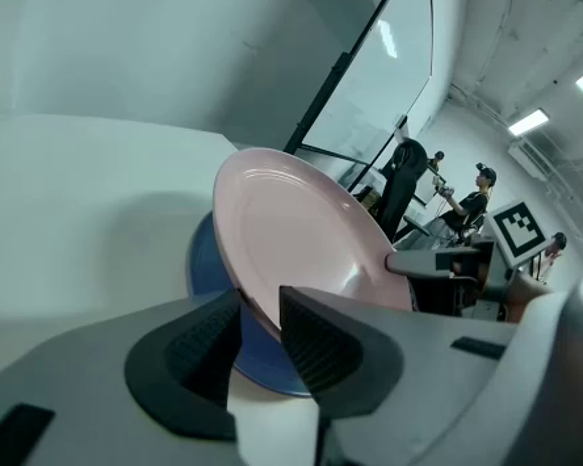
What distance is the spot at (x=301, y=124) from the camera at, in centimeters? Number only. 56.4
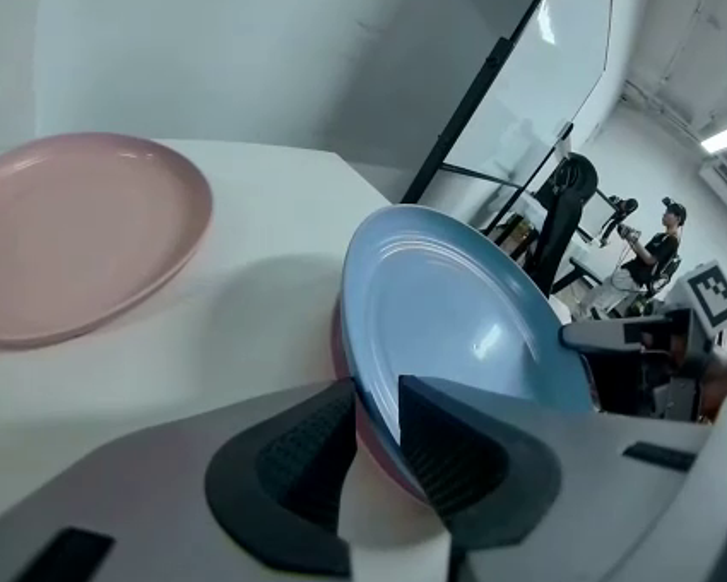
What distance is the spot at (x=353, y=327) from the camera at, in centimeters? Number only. 11.7
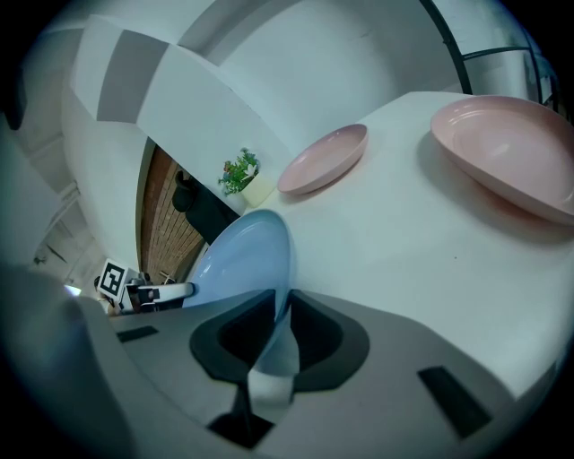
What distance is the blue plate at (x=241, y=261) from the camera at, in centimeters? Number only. 20.8
